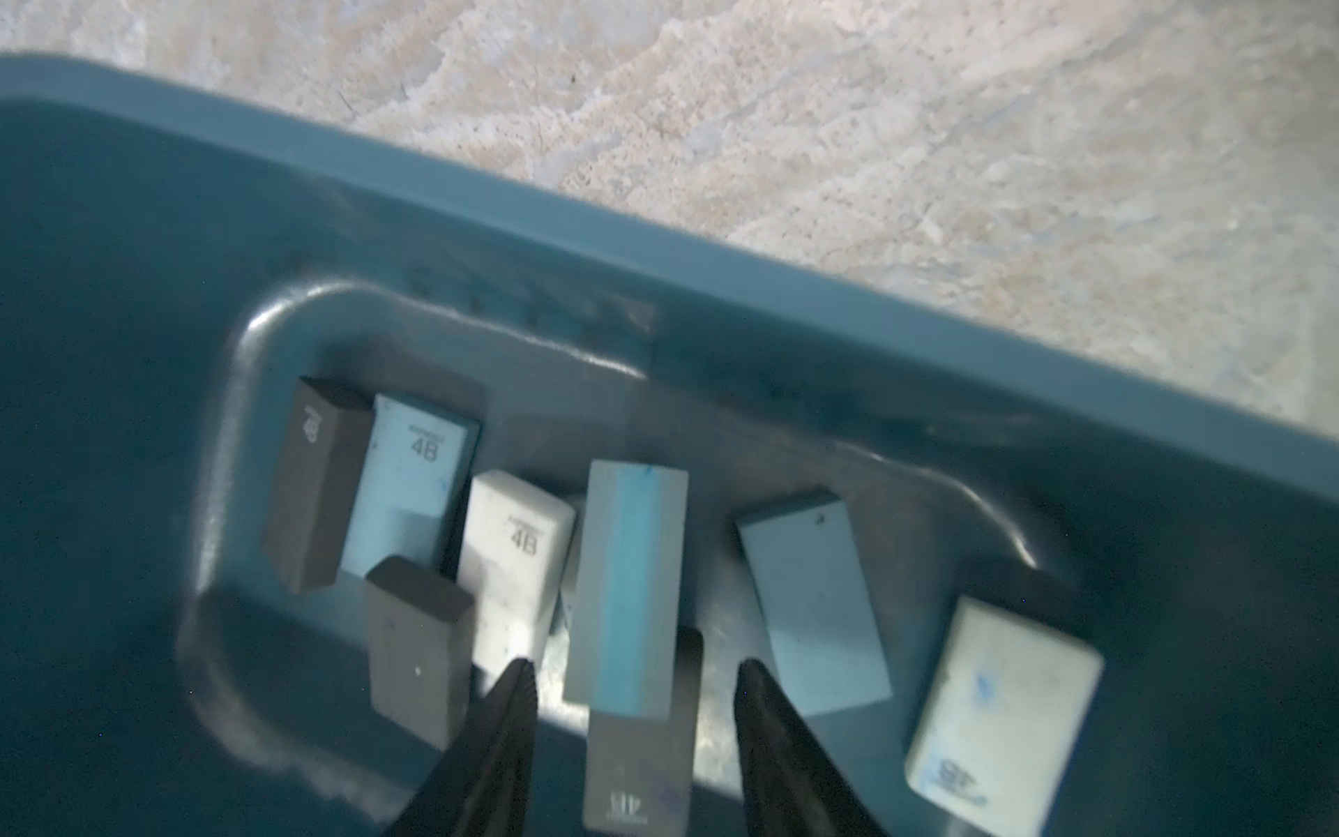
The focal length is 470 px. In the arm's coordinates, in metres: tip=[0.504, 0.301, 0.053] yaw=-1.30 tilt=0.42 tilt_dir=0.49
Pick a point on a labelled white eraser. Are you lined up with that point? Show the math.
Labelled white eraser: pixel (1015, 678)
Spot straight below the gripper: (642, 687)
Gap right in the image ≈ 0.080 m
Gap up in the image ≈ -0.001 m
Image right, in the arm's axes = (cos(yaw), sin(yaw)) = (cos(-1.30), sin(-1.30)) = (0.267, -0.964)
Image up, in the arm's axes = (-sin(yaw), cos(yaw)) = (0.964, 0.267)
Move = gap right · image right + gap up · image up = 0.080 · (0.267, -0.964) + (-0.001) · (0.964, 0.267) = (0.020, -0.077) m
Goal = tip + move = (0.504, 0.301) + (0.020, -0.077) = (0.524, 0.224) m
Length of the move = √(0.020² + (-0.077)²) = 0.080 m
Lined up (within 0.02 m)? 0.080 ≥ 0.02, so no
